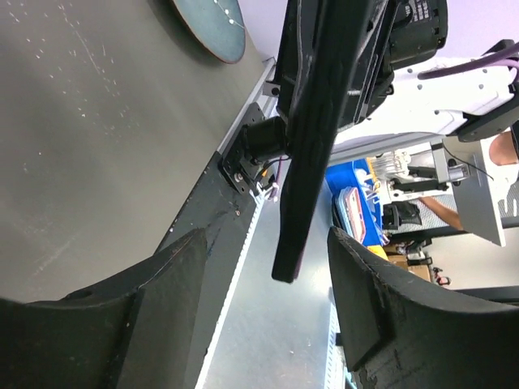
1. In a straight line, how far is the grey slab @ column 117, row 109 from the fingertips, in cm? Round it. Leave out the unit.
23
